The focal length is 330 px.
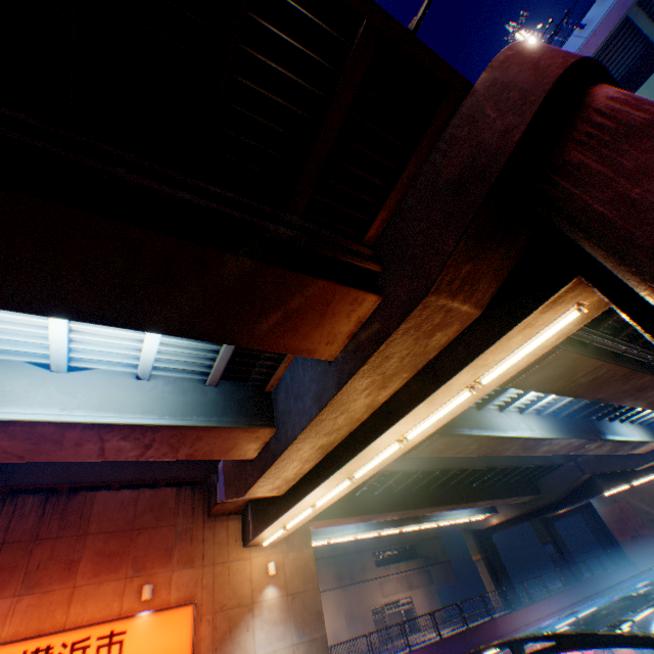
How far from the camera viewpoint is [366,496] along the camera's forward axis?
2233 centimetres

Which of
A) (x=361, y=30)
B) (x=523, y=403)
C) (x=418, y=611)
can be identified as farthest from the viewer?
(x=418, y=611)

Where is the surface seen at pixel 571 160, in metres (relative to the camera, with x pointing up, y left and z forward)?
(2.18, -3.21, 4.29)

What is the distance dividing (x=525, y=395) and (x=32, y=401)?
17787mm

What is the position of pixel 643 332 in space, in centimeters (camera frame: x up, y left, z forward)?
(-7, -393, 406)

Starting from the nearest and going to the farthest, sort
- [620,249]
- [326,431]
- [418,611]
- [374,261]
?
[620,249] < [374,261] < [326,431] < [418,611]

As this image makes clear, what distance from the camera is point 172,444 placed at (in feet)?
29.4

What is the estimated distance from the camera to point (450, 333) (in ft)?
20.8

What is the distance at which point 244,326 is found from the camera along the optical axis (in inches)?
244

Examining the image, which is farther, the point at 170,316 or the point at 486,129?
the point at 170,316

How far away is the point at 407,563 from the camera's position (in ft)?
141

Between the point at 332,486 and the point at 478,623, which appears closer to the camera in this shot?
the point at 332,486

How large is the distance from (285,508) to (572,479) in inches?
1219

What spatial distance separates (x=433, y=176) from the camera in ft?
18.7

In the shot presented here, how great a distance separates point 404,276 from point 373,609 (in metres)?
46.4

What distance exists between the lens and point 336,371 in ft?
23.9

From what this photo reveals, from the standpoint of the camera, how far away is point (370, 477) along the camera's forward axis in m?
20.9

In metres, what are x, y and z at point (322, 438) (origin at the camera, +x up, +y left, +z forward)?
(-3.00, 0.12, 8.77)

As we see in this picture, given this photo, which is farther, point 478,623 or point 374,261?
point 478,623

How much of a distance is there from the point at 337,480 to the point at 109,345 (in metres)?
7.19

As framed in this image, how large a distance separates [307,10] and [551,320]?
19.8ft

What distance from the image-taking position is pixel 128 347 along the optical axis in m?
8.17

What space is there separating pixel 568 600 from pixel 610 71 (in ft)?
124
